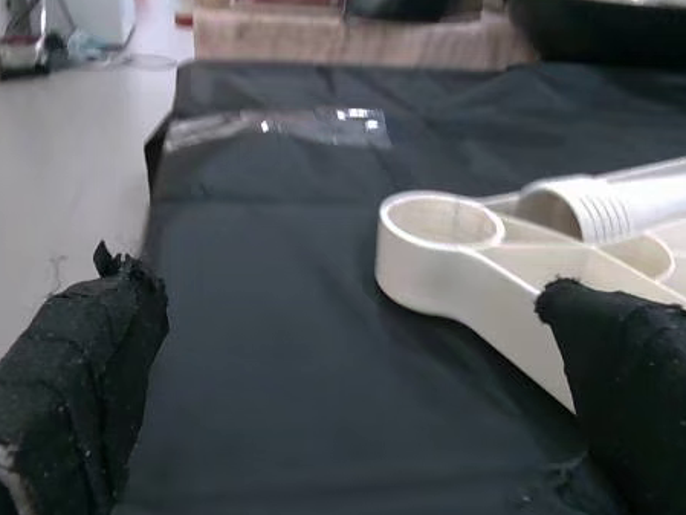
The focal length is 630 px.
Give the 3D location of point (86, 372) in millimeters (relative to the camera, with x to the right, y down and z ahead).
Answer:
(-30, 13, 71)

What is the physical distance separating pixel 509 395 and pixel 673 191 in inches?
6.09

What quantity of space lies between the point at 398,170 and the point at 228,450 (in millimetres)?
237

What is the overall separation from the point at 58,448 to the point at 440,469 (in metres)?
0.143

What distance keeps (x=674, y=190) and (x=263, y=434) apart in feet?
0.770

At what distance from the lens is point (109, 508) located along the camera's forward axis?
7.9cm

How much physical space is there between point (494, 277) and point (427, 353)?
38 millimetres

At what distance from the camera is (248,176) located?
36.0 centimetres

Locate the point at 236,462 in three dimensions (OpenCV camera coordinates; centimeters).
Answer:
(-3.1, 5.9, 18.3)

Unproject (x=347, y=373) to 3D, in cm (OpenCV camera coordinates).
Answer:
(0.2, 4.1, 22.2)

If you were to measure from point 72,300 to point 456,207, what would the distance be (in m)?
0.212

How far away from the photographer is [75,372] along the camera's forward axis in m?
0.070

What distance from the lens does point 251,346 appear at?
0.754ft

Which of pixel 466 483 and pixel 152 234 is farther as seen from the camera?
pixel 152 234

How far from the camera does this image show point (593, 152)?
17.54 inches

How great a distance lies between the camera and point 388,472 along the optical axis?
186 mm

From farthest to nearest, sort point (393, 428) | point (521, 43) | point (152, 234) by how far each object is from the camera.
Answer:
point (521, 43) > point (152, 234) > point (393, 428)

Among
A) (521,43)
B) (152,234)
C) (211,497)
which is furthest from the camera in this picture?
(521,43)

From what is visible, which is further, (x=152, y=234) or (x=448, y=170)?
(x=448, y=170)

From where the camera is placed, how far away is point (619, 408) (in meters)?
0.085

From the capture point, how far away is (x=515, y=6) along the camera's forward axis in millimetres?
737

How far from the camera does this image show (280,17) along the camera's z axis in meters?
0.863

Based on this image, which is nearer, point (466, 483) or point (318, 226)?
point (466, 483)
